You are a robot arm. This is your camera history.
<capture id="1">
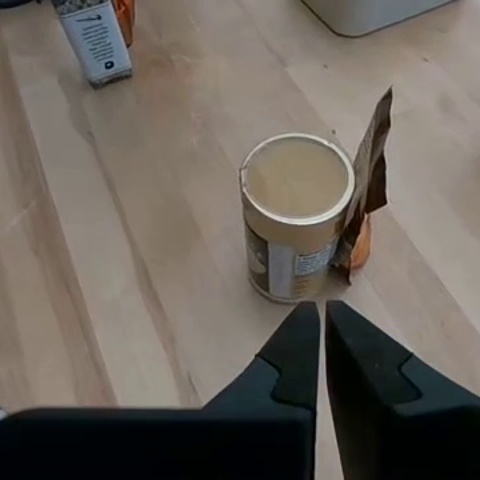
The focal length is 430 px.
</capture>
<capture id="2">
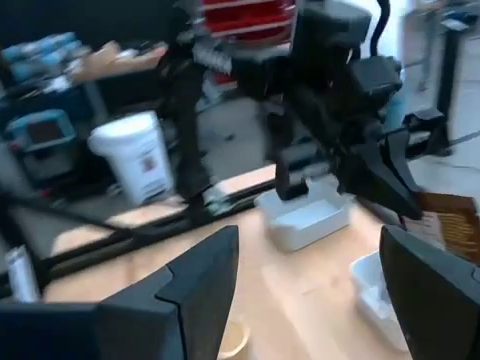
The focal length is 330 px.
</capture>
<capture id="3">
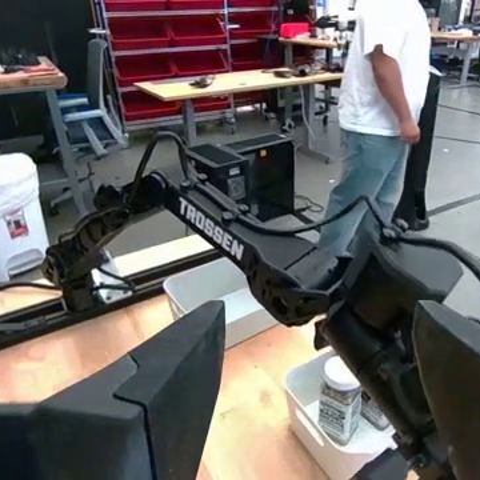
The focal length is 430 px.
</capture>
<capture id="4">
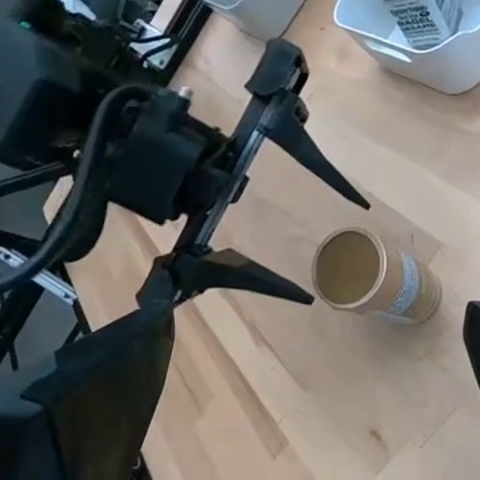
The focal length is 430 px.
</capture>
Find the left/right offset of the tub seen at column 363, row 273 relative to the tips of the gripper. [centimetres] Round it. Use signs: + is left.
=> -5
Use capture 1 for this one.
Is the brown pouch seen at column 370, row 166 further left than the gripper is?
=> No.
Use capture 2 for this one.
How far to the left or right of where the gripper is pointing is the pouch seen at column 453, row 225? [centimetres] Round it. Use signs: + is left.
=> -13
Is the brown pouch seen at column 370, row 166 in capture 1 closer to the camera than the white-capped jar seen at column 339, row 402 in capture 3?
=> Yes.
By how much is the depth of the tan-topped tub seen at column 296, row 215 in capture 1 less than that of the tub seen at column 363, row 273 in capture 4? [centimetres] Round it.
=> 8
